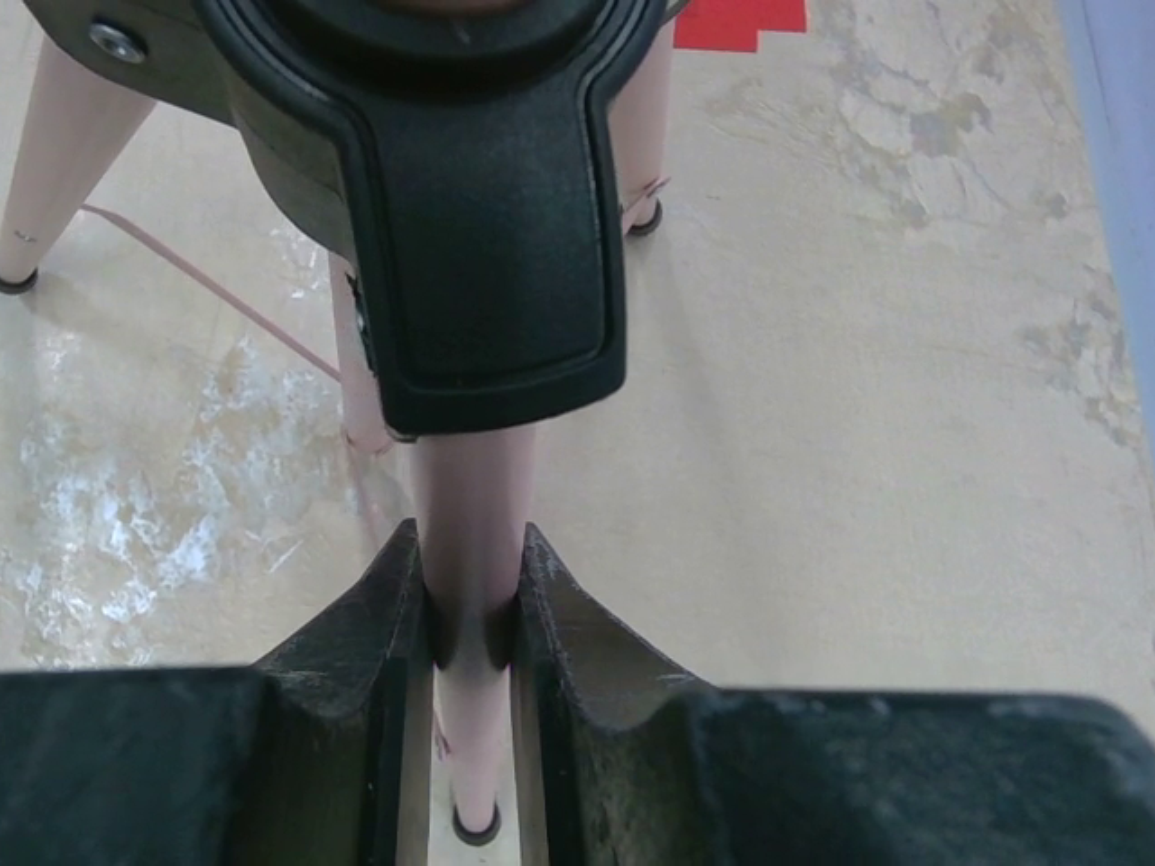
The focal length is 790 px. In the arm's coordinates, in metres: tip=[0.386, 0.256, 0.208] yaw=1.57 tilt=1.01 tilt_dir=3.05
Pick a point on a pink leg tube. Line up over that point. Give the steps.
Pink leg tube: at (471, 468)
Spot straight below the gripper: (411, 589)
Gap right in the image ≈ -0.007 m, after correcting for the viewing angle (in raw pixels, the point is right of the landing spot)
Gap up in the image ≈ 0.013 m
Image right, in the arm's axes = (cos(yaw), sin(yaw)) = (cos(1.57), sin(1.57)) = (0.001, 1.000)
Image up, in the arm's axes = (-sin(yaw), cos(yaw)) = (-1.000, 0.001)
Move = gap right · image right + gap up · image up = -0.007 · (0.001, 1.000) + 0.013 · (-1.000, 0.001) = (-0.013, -0.007) m
Target = tip + move = (0.386, 0.256) + (-0.013, -0.007) = (0.373, 0.249) m
Distance to move = √((-0.013)² + (-0.007)²) = 0.015 m
Lined up already (within 0.02 m)? 0.015 < 0.02, so yes
